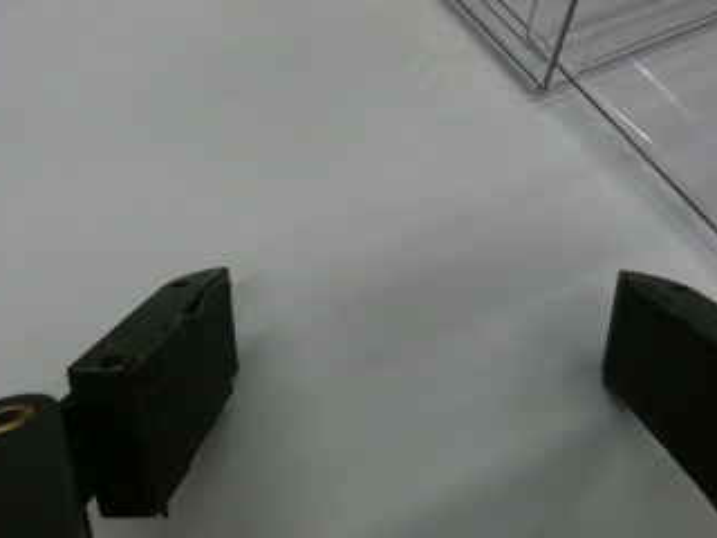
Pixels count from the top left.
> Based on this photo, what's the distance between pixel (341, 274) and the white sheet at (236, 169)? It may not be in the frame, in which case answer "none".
Approx. 44mm
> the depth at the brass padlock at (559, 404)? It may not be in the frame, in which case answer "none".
none
